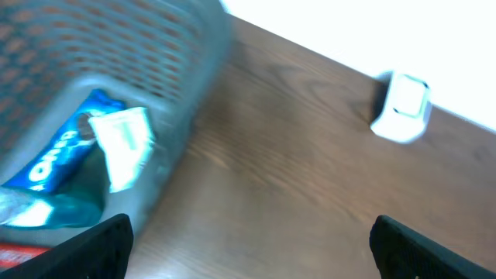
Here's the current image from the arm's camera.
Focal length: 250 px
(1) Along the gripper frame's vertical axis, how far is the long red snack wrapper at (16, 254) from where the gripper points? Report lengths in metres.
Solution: down 0.218
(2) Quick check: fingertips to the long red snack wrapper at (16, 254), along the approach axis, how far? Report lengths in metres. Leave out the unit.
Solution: 0.165
